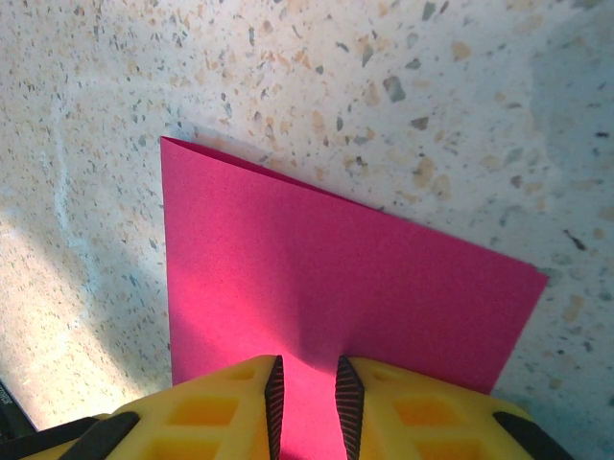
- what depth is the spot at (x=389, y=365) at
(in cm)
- roughly 8.1 centimetres
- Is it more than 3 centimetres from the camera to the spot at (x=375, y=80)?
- yes
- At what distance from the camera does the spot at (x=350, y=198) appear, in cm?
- roughly 7.8 centimetres
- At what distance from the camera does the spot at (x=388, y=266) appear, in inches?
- roughly 3.0 inches
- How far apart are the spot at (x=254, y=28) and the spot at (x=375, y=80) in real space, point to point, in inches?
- roughly 1.2 inches
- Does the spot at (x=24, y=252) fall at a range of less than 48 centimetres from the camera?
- yes
